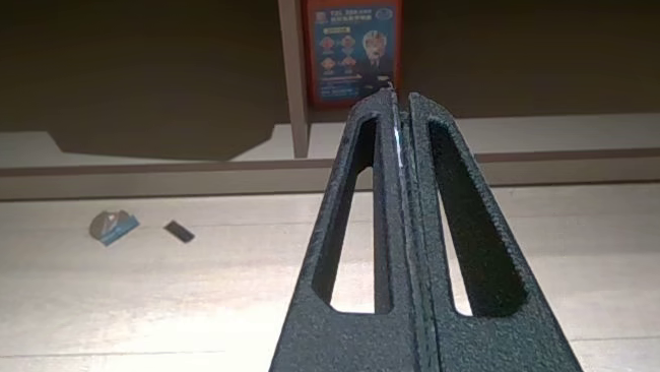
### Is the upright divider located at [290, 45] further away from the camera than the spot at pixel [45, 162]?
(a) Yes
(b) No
b

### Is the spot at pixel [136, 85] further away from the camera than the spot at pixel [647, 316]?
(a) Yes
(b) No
a

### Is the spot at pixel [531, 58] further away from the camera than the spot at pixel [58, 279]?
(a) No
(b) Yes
b

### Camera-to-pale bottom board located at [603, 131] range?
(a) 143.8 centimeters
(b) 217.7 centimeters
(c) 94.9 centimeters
c

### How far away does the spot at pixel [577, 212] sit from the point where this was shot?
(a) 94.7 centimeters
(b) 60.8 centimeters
a

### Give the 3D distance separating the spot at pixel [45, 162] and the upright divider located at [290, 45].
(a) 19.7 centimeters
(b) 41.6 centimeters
b

